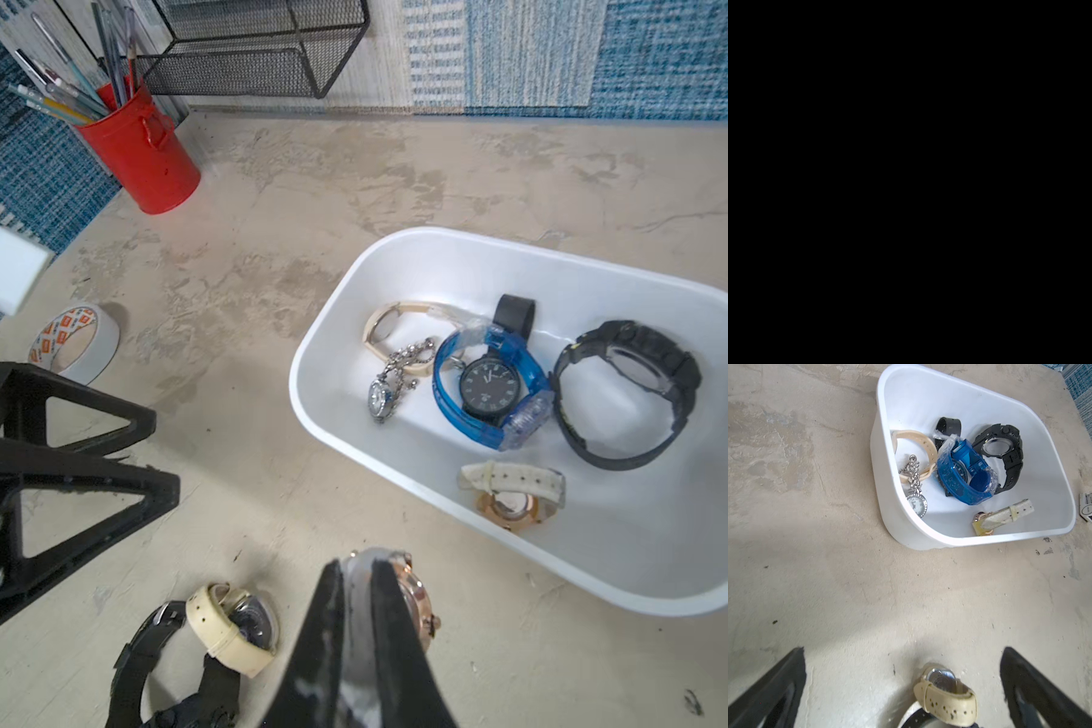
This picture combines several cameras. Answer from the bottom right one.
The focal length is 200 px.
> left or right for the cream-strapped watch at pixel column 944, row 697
I'd say right.
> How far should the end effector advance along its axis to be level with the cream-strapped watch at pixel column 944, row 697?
1.6 centimeters in the pointing direction.
